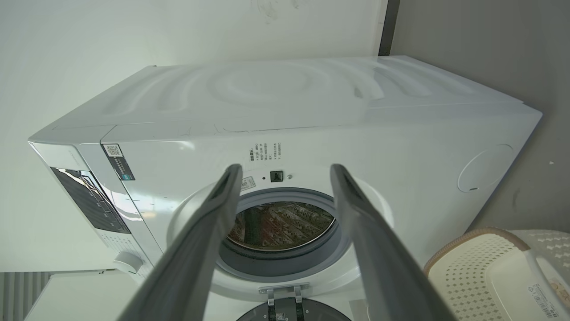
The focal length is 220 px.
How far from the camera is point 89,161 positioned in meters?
0.313

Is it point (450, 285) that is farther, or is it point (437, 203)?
point (450, 285)

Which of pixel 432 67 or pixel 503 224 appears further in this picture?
pixel 432 67

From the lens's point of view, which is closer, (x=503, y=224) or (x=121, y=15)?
(x=503, y=224)

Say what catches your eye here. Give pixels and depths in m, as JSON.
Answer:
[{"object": "machine", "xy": [286, 167], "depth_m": 0.370}]

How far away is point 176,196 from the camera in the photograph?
36.2 cm

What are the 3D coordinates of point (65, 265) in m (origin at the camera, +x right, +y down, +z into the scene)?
(-1.398, 0.685, 1.330)

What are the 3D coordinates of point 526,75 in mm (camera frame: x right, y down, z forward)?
(456, -155, 391)

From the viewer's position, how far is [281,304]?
58.8 cm

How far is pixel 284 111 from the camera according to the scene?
0.361 m

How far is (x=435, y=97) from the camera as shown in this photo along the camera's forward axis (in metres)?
0.404

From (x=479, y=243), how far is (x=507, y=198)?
13.1 centimetres

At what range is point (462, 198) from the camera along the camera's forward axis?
44.4 centimetres

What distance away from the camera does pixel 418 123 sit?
12.99 inches

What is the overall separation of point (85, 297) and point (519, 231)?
1988 mm

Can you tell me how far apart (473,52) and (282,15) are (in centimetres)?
56.9

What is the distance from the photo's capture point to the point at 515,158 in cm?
40.1

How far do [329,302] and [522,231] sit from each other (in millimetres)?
501
